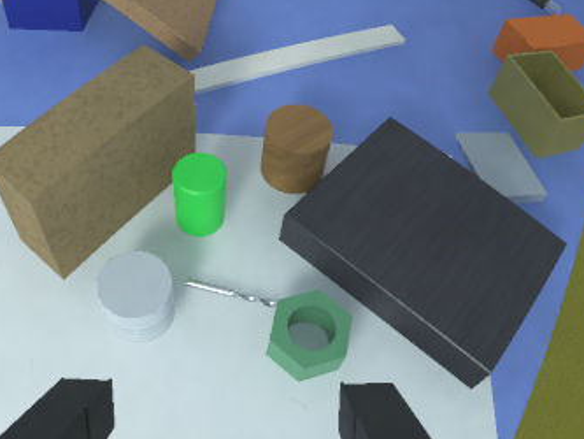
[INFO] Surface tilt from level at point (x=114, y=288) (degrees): 0
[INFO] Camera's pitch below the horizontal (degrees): 55
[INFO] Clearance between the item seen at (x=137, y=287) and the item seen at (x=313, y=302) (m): 0.05
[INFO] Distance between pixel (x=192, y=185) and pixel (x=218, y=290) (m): 0.06
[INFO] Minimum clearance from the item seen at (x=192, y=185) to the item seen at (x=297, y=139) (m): 0.03
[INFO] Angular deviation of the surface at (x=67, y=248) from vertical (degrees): 0
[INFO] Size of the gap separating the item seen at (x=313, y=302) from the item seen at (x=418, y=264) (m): 0.02
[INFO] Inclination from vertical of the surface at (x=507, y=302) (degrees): 90
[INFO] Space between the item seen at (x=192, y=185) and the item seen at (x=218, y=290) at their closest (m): 0.03
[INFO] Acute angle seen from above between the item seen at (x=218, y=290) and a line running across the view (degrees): 12
